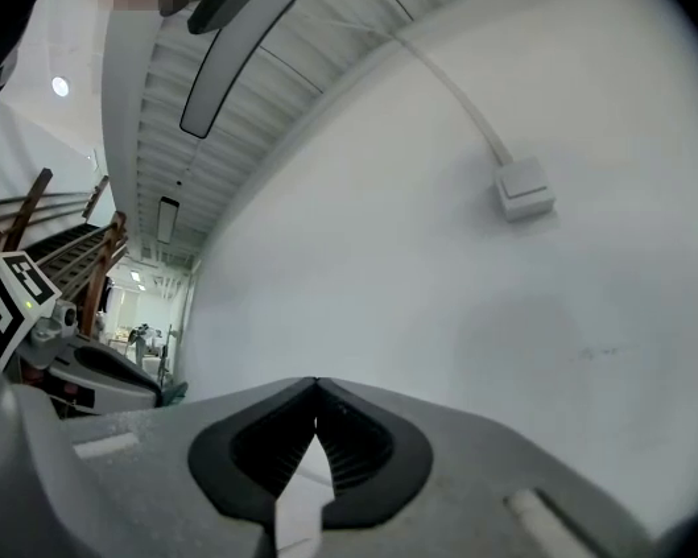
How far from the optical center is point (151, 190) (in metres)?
1.544

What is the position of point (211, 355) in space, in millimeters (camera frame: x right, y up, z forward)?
(-934, -540, 1131)

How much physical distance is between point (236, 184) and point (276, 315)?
1.774m

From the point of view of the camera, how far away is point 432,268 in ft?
1.218

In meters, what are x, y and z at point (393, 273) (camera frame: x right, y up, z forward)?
(0.095, 0.011, 0.423)

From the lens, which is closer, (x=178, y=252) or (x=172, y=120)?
(x=172, y=120)

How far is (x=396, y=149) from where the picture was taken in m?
0.495

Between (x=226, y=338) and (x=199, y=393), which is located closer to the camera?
(x=226, y=338)

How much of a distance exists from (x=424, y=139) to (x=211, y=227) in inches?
118.18

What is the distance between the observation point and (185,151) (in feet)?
4.037

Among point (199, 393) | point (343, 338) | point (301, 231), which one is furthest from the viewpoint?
point (199, 393)

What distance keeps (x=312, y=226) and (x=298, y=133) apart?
82.6 centimetres

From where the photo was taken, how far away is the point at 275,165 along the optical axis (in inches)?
45.71

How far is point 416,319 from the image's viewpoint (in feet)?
1.203

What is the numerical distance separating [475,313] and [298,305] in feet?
1.566

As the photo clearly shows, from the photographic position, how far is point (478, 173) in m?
0.341

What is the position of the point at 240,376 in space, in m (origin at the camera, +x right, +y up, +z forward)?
(-0.482, -0.452, 0.771)

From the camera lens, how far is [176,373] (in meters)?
2.284

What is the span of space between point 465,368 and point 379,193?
436mm

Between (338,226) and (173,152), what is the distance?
1933 millimetres

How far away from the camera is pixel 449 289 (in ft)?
1.120

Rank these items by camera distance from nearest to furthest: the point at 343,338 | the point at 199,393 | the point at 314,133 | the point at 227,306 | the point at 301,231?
the point at 343,338, the point at 301,231, the point at 314,133, the point at 227,306, the point at 199,393

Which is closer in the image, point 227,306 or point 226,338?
point 226,338
